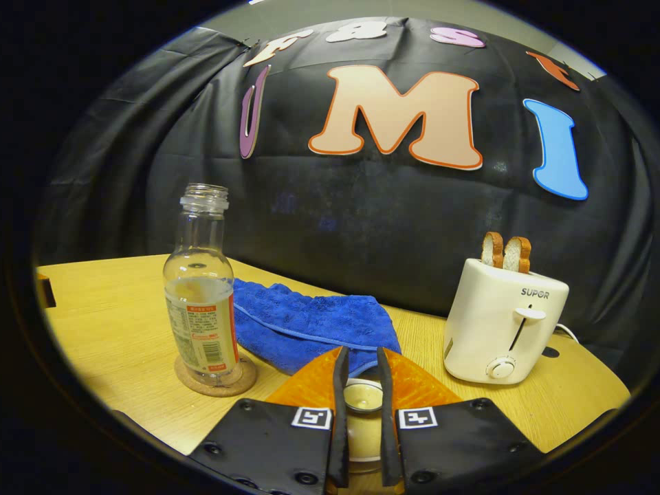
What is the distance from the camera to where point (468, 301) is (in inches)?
8.84

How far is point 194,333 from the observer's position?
0.468 feet

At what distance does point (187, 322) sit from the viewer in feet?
0.458

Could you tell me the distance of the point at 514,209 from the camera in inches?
12.72

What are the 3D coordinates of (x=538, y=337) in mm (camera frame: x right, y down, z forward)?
(231, 117, 141)

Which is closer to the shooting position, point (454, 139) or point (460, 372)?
point (460, 372)

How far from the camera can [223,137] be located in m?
0.615

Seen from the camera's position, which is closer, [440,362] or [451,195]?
[440,362]

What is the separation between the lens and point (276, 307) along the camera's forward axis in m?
0.335

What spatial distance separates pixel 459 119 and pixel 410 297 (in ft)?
1.573

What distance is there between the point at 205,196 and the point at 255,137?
1.379 feet

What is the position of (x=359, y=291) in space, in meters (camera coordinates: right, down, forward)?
(0.069, 0.120, 0.516)

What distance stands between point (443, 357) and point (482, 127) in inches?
20.49

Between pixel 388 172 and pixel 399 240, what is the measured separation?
168 mm

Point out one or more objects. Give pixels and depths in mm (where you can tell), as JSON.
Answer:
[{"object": "white toaster", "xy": [502, 323], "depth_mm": 170}, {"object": "blue towel", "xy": [310, 323], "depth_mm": 288}, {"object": "cream teacup lid", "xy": [363, 397]}, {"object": "clear water bottle", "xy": [200, 309]}, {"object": "round cork coaster", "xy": [221, 390], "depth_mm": 156}]

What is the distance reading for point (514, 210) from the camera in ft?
1.061

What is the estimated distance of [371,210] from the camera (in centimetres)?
45.7

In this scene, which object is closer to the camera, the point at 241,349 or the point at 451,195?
the point at 241,349
